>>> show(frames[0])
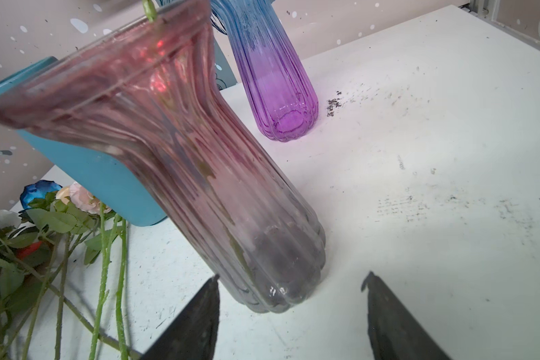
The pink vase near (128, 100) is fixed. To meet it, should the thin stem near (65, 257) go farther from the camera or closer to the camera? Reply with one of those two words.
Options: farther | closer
closer
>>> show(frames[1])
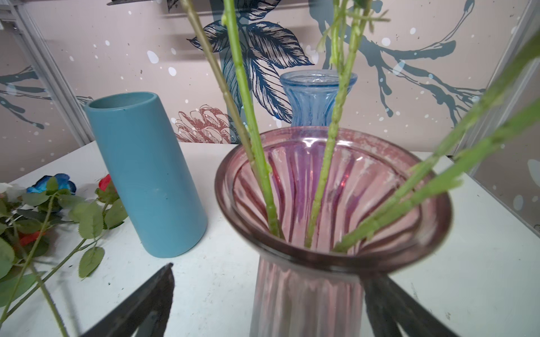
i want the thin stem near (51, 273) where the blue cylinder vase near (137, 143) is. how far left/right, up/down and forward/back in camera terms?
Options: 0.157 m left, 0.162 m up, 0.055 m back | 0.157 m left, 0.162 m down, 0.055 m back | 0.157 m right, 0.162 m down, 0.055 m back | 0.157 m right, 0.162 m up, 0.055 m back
0.157 m right, 0.162 m up, 0.055 m back
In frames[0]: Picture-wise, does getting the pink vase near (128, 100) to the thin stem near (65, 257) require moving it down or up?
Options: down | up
down
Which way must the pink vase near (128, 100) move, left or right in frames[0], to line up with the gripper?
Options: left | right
right
